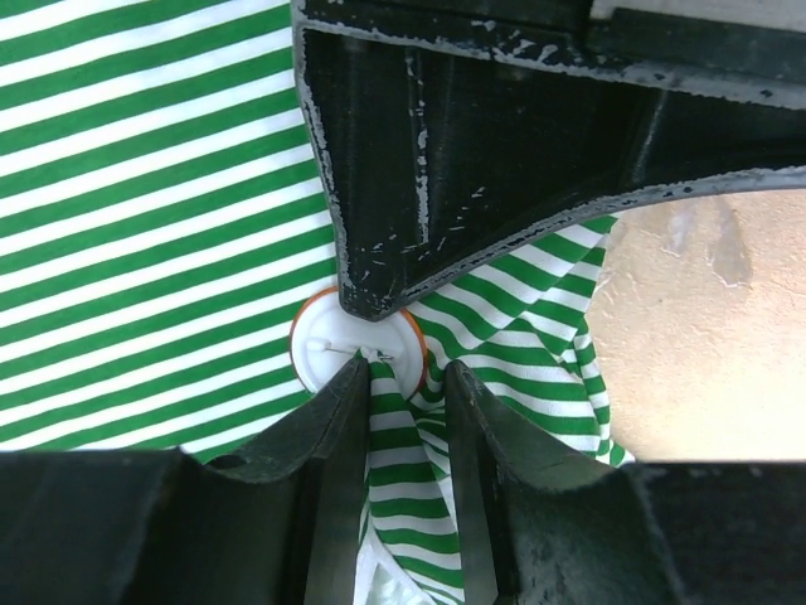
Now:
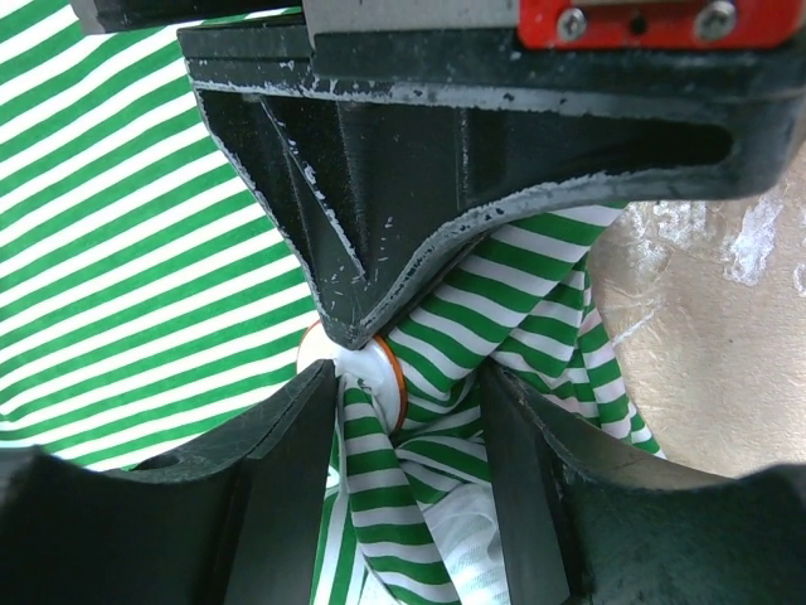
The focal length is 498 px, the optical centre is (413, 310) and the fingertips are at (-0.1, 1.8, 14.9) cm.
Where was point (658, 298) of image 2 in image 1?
[614, 266]
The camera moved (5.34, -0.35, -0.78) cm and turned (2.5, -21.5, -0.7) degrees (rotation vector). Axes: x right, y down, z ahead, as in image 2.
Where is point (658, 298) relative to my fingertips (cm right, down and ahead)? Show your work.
Match in image 1: (614, 266)
Lens distortion: small
With the camera's turn undone = (614, 266) rotated by (-2.5, 21.5, 0.7) degrees = (885, 283)
Disparity in x = 885 - 658 = 227 px
Pixels from centre = 885 - 413 = 472 px
Depth = (focal length × move right - pixels from centre × move ahead) / disparity = (498 × 5.34 - 472 × (-0.78)) / 227 = (2659.32 - (-368.16)) / 227 = 3027.48 / 227 = 13.3 cm
Right of the camera = (x - centre x) × depth / focal length = (658 - 413) × 13.3 / 498 = 6.5 cm
Down from the camera = (y - centre y) × depth / focal length = (298 - 310) × 13.3 / 498 = -0.3 cm
From the fingertips = (right, down, depth) - fingertips = (6.5, -0.3, 13.3) - (-0.1, 1.8, 14.9) = (6.6, -2.1, -1.6) cm
If I closed now, would that point be between the fingertips? no
